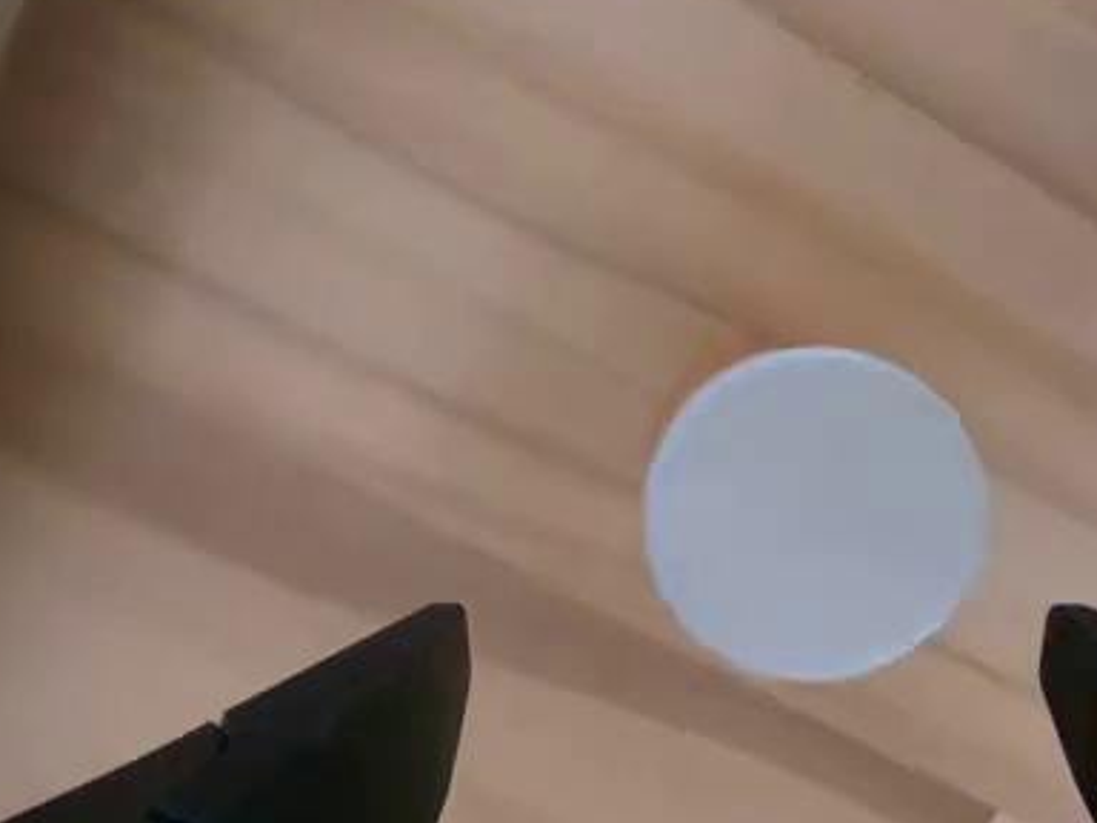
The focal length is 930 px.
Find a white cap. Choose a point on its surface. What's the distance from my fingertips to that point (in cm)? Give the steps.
Where the fingertips would meet: at (769, 638), depth: about 10.9 cm
White cap: at (815, 504), depth: about 12.7 cm
Forward = object depth - fingertip depth = 12.7 - 10.9 = 1.8 cm
Right of the fingertips: about 0.8 cm
Down from the fingertips: about -1.5 cm
Straight-line distance = sqrt(forward^2 + right^2 + down^2) = sqrt(1.8^2 + 0.8^2 + (-1.5)^2) = 2.5 cm
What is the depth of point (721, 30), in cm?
17.2
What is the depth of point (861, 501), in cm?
12.7
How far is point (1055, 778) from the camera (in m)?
0.208
